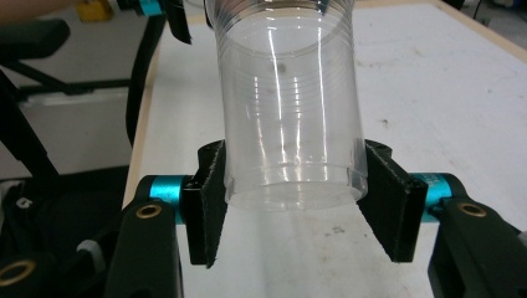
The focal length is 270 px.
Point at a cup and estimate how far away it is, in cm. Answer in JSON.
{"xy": [295, 169], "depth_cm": 7.8}
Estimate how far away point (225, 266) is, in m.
0.20
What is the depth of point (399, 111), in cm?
30.8
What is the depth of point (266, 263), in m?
0.20
